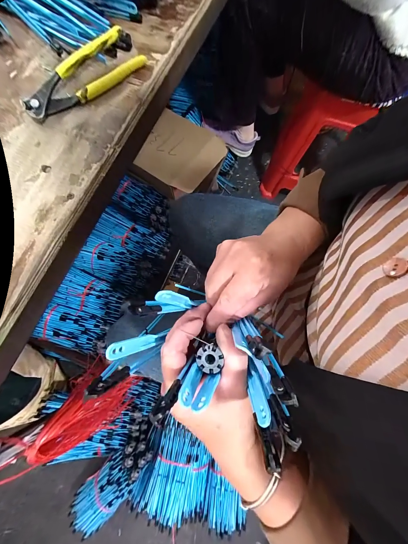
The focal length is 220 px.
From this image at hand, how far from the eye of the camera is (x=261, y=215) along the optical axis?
413mm

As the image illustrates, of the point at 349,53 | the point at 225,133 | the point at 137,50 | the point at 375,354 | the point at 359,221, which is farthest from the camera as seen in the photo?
the point at 225,133

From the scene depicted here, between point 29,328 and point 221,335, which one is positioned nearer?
point 221,335

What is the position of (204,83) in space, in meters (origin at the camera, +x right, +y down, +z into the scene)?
(0.001, -0.828, 0.975)

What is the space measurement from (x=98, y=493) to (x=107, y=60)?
1102mm

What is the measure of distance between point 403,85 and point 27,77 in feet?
2.591

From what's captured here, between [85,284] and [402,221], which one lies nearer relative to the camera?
[402,221]

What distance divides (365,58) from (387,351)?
2.381ft

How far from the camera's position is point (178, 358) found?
0.171m

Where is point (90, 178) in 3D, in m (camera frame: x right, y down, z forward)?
(-0.136, -0.112, 0.266)

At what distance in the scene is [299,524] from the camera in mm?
168

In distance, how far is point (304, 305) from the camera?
0.239m

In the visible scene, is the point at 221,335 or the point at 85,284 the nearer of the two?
the point at 221,335

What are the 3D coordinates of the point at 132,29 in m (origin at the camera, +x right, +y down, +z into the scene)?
(-0.109, -0.369, 0.338)

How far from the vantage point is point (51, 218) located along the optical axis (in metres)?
0.252

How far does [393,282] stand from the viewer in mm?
132

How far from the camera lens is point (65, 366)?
3.107 ft

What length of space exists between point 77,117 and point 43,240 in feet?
0.567

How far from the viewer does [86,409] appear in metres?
0.433

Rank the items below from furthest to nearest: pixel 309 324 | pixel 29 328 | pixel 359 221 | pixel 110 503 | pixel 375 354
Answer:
pixel 110 503
pixel 29 328
pixel 309 324
pixel 359 221
pixel 375 354

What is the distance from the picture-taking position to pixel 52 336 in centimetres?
72.6

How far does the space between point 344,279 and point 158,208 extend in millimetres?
806

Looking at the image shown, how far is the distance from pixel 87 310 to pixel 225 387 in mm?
703
